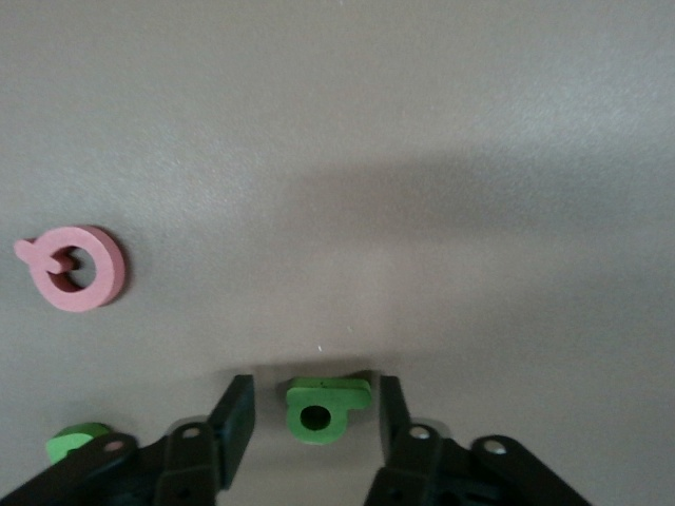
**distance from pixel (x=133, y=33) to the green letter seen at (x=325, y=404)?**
152 millimetres

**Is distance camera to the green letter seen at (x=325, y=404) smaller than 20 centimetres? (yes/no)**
yes

